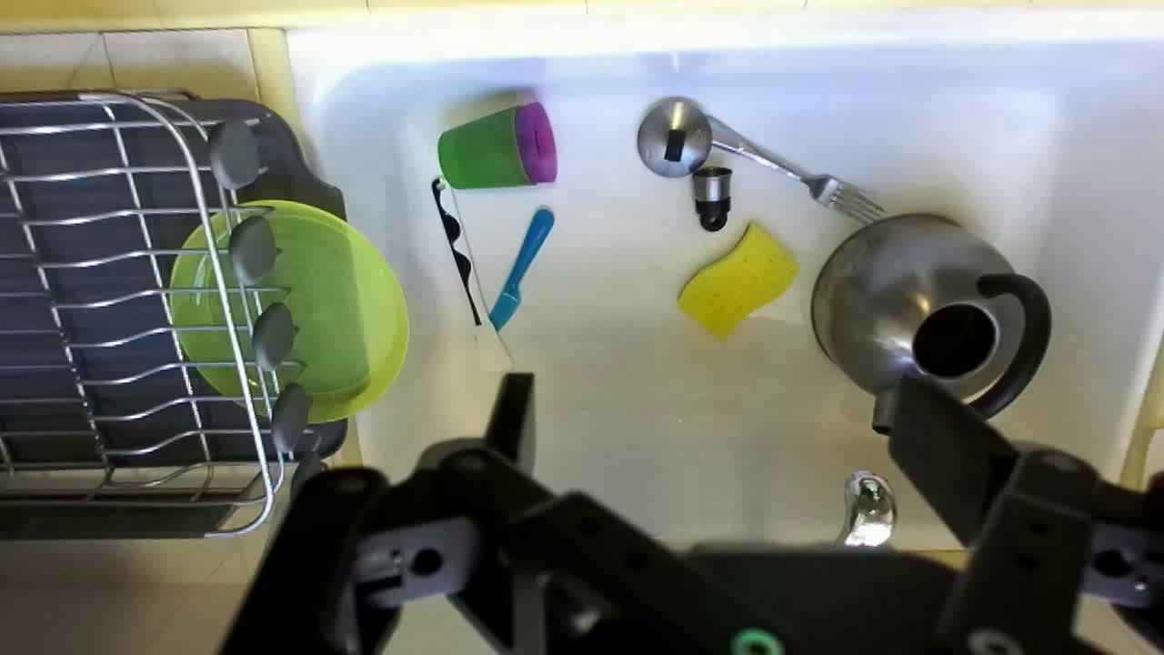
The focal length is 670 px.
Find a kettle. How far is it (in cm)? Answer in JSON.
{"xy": [882, 301], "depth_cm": 63.9}
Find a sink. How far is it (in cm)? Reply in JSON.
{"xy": [599, 401], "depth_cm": 78.2}
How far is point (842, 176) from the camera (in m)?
0.682
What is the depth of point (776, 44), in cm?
60.2
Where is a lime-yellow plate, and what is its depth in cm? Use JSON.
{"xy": [355, 315], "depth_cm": 54.1}
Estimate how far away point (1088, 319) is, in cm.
72.5
